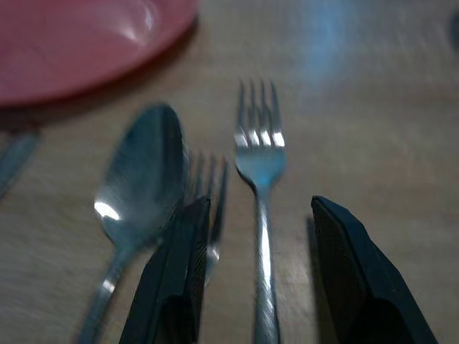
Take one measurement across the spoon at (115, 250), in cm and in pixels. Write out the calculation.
Physical size ≈ 9.0 cm
Opposite edges: (81, 328), (176, 114)
Size in the image = √((176 - 81)² + (328 - 114)²) = 234 px
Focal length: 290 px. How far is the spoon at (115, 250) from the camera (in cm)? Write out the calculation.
Distance from the camera = focal length · physical size / size in the image = 290 · 9.0 / 234 = 11.2 cm
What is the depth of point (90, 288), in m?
0.100
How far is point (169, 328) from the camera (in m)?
0.066
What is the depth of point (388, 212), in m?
0.113
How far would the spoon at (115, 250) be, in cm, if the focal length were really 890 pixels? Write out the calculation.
Distance from the camera = focal length · physical size / size in the image = 890 · 9.0 / 234 = 34.2 cm
